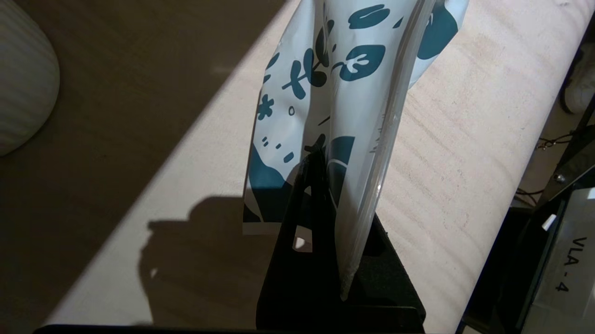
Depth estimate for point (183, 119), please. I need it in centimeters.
16.9 centimeters.

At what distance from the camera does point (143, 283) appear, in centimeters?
15.2 centimeters.

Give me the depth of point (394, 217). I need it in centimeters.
18.1 centimeters.

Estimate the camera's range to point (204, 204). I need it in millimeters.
163 millimeters.

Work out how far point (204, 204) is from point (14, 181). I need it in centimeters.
9.3 centimeters.

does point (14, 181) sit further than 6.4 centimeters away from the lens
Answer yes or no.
Yes.

